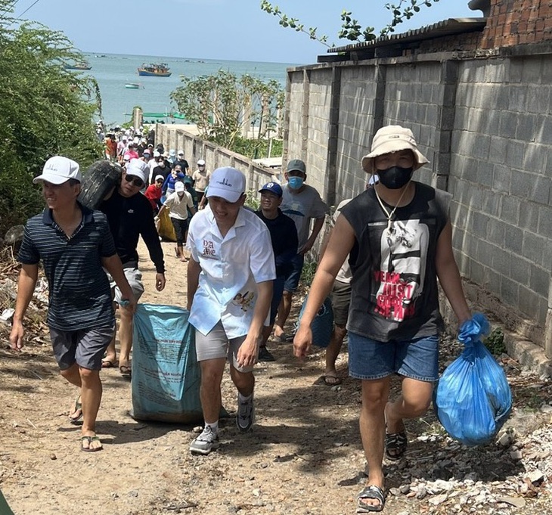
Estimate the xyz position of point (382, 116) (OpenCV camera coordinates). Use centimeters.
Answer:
(135, -177, 1095)

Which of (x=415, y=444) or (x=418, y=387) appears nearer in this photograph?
(x=418, y=387)

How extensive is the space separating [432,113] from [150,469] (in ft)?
16.9

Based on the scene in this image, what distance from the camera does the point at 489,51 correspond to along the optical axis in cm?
748

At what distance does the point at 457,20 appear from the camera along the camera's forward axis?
31.3 ft

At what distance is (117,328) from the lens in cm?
987

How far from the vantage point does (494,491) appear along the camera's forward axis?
14.8 feet

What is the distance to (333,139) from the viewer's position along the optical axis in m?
13.5

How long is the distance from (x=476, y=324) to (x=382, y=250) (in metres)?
0.60

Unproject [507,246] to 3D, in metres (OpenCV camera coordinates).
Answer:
(1.89, -0.09, 7.12)

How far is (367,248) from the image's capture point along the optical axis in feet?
14.4

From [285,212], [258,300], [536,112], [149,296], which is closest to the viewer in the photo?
[258,300]

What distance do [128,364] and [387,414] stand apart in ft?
10.6

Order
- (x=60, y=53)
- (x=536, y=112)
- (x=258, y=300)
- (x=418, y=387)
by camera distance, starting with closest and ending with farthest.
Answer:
(x=418, y=387) → (x=258, y=300) → (x=536, y=112) → (x=60, y=53)

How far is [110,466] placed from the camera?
17.4 feet

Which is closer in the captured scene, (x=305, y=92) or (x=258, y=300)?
(x=258, y=300)

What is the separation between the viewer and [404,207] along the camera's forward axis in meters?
4.39

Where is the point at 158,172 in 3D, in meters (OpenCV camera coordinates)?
(-2.58, -1.88, 19.09)

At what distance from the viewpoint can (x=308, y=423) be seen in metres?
6.34

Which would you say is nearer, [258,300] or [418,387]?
[418,387]

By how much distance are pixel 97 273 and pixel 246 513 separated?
5.87 feet

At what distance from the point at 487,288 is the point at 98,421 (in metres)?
3.49

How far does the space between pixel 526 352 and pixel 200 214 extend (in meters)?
2.65
